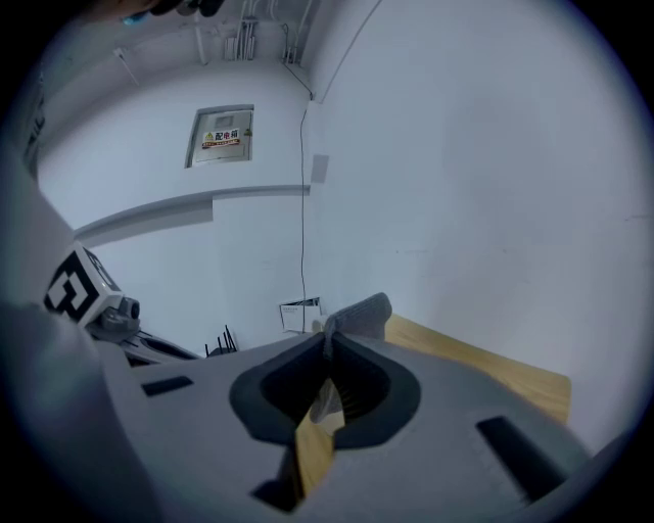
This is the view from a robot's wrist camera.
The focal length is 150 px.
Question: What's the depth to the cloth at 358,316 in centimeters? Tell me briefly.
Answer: The camera sees the cloth at 358,316 at a depth of 12.1 centimeters.

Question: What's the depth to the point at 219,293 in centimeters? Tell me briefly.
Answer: The camera sees the point at 219,293 at a depth of 92.5 centimeters.

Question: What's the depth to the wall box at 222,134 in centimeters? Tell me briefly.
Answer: The camera sees the wall box at 222,134 at a depth of 80.9 centimeters.

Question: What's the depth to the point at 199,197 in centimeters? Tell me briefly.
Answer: The camera sees the point at 199,197 at a depth of 81.1 centimeters.

